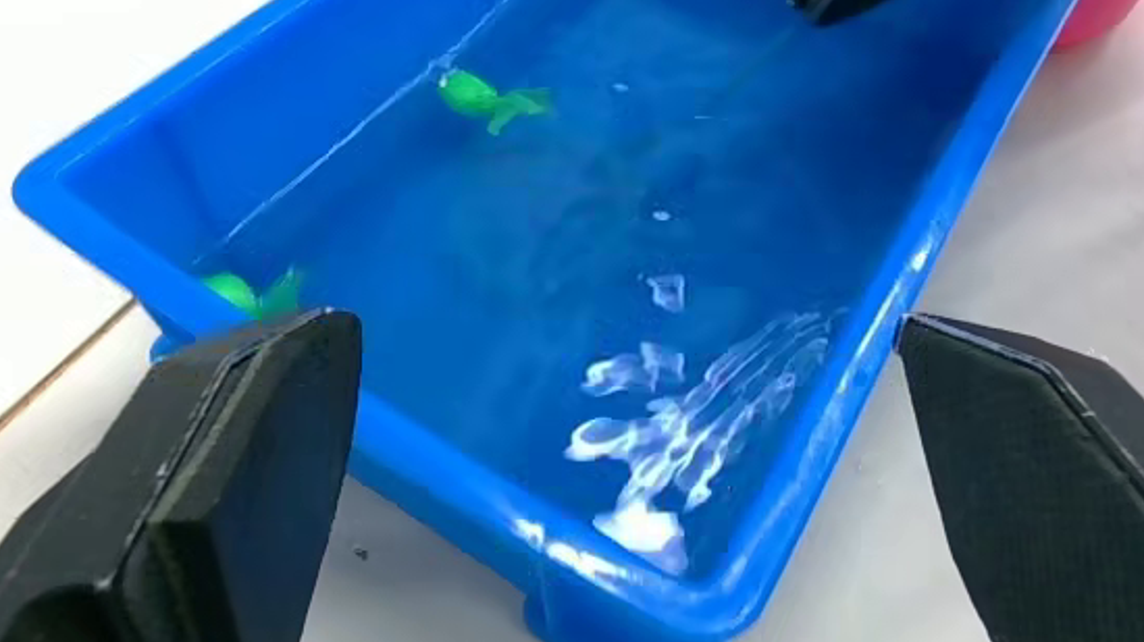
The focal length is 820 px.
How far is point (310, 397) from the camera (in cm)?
8.1
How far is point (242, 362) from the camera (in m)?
0.074
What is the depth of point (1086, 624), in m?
0.067
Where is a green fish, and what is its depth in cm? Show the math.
Location: (466, 94)
Edges: (438, 92), (535, 116)
Size in pixels = sqrt((535 - 438)^2 + (116 - 92)^2) = 100 px
Physical size: about 3.4 cm
Distance from the camera = focal length * physical size / size in pixels = 820 * 3.4 / 100 = 27.9 cm
